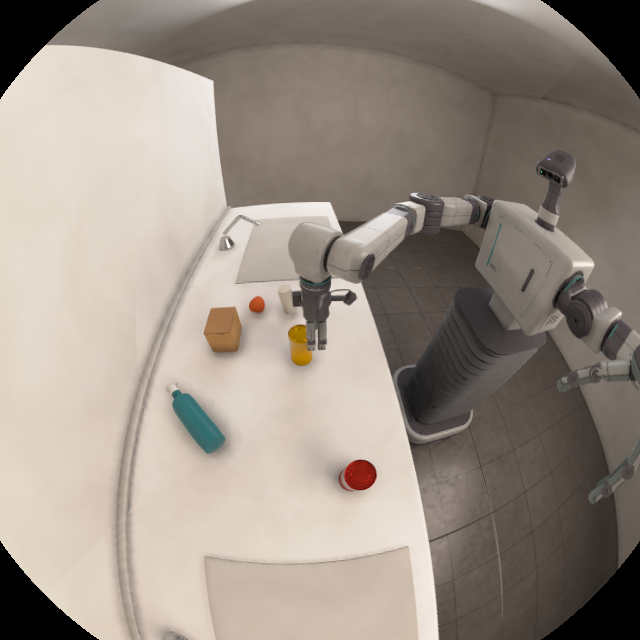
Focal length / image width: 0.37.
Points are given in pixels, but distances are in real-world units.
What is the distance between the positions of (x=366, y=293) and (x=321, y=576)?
2.081 metres

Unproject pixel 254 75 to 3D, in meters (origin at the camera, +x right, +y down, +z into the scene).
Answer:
(-0.773, -2.884, 1.597)

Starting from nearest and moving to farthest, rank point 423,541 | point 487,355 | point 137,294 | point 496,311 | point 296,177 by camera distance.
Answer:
point 423,541 < point 137,294 < point 487,355 < point 496,311 < point 296,177

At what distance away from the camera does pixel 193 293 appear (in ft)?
2.591

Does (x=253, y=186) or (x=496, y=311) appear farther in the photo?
(x=253, y=186)

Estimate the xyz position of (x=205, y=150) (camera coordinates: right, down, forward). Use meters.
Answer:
(-0.603, -0.893, 0.905)

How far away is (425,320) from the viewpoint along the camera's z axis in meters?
1.935

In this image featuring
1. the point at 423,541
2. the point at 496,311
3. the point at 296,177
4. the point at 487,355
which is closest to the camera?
the point at 423,541

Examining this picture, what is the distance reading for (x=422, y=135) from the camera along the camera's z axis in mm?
2291

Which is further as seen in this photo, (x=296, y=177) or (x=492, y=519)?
(x=296, y=177)

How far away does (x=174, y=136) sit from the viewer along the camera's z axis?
0.589m

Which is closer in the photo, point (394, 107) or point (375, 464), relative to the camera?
point (375, 464)

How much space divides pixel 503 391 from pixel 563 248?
159.6 centimetres

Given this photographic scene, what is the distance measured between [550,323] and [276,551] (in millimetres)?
903

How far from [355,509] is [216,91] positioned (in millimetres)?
3654

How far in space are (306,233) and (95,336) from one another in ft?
1.700

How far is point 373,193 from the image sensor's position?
9.759ft

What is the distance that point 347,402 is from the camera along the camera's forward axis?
534 mm

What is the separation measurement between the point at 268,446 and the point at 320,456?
0.115 meters

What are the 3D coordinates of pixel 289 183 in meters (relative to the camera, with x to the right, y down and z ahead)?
(-0.412, -1.844, 2.782)

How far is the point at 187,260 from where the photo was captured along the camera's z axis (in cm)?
87.1

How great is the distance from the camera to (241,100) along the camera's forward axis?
1.829 metres

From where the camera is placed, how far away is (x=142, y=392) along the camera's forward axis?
49.4 centimetres
